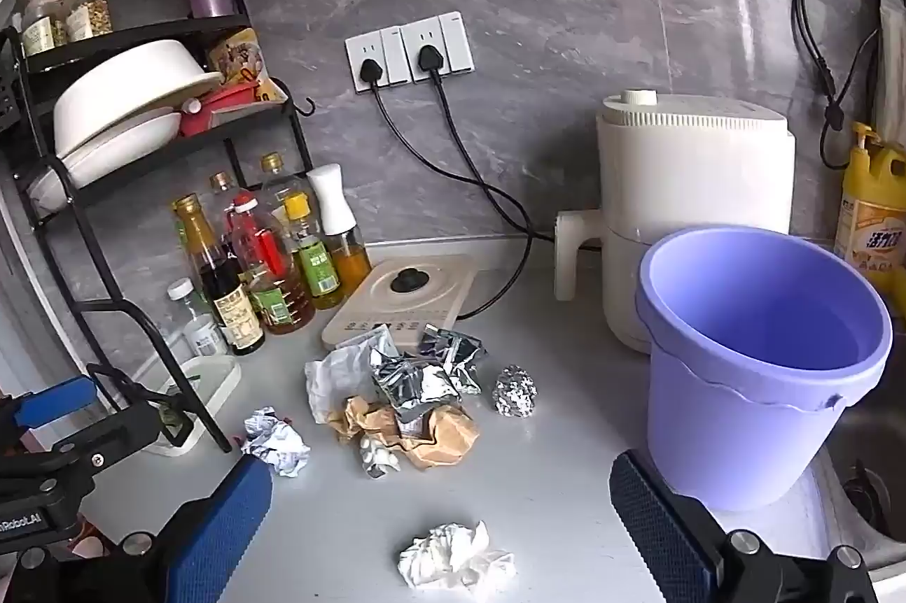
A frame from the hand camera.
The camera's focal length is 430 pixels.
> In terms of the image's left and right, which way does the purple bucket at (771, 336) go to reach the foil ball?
left
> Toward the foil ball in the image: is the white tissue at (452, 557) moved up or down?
up
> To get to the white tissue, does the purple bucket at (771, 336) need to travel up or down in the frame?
down
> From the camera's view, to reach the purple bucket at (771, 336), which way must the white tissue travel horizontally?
right
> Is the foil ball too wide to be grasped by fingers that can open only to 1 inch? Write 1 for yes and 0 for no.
1
